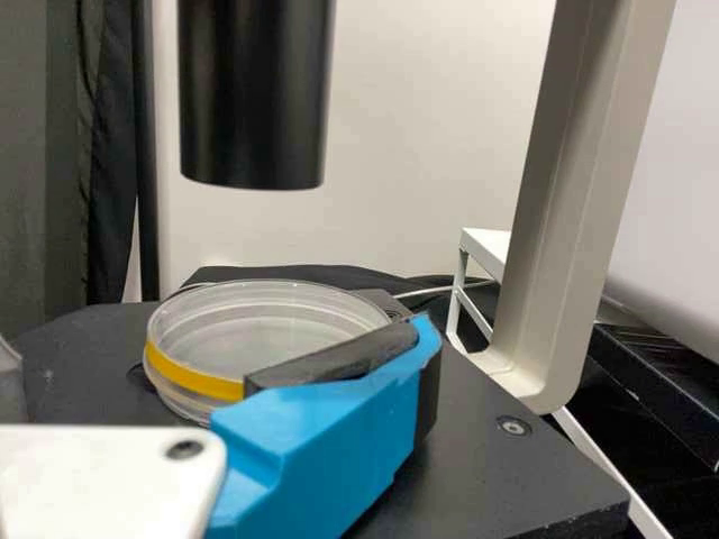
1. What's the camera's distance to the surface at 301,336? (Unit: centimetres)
Approximately 18.4cm.
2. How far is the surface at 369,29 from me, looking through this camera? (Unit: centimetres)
Approximately 72.1cm.
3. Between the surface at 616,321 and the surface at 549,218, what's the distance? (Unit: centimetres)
Approximately 14.6cm.
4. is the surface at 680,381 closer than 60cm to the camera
Yes.
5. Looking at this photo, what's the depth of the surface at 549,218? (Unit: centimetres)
Approximately 20.3cm.
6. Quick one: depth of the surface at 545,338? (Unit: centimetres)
Approximately 20.8cm.
